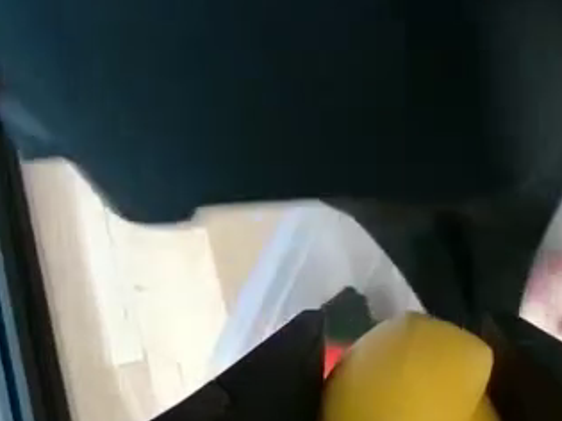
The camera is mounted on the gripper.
1. If you measured from the camera, would the point at (54, 182) or the point at (434, 330) be closer?
point at (434, 330)
2. If you measured from the camera, would the point at (479, 243) or the point at (343, 336) be closer?
point at (479, 243)
3. If you measured from the camera, would the point at (218, 268) or the point at (355, 252) be closer?
point at (355, 252)
4. Less than 0.31 metres between the lens and the point at (305, 238)?
Yes
